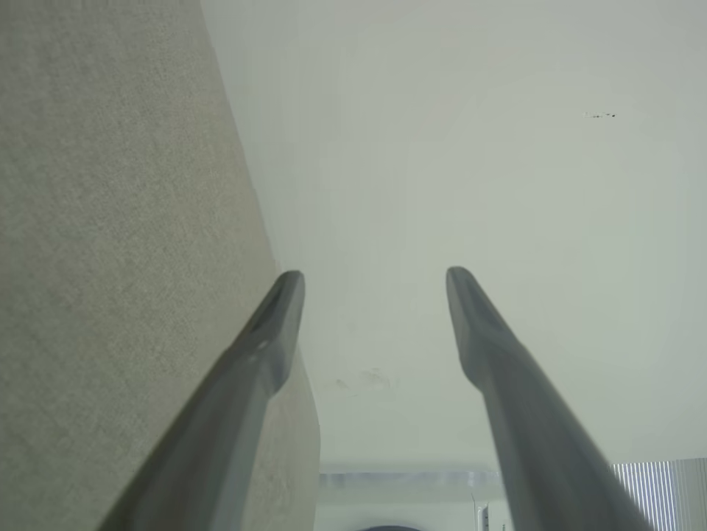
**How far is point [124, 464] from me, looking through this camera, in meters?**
0.201 m

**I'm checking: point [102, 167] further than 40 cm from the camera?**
No

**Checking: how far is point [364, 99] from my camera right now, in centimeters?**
53.3 cm

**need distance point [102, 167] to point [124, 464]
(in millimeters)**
156 mm

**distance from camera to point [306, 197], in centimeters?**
63.5 cm

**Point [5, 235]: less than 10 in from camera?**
Yes

